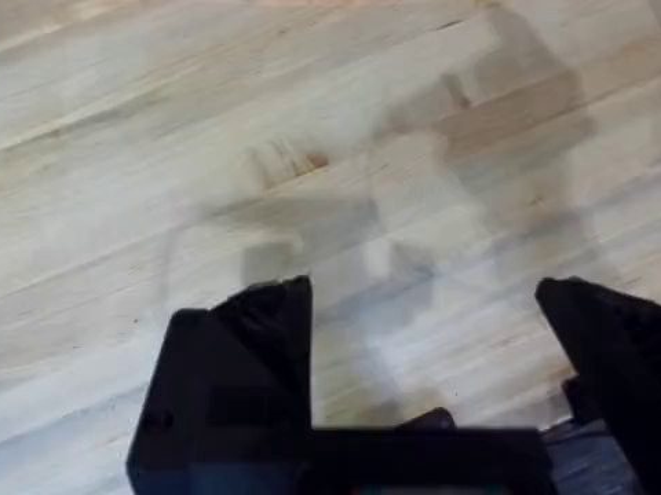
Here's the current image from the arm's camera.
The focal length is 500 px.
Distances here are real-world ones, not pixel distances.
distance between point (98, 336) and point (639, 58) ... 26 inches
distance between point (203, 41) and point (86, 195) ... 8 inches
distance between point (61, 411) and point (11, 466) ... 3 inches
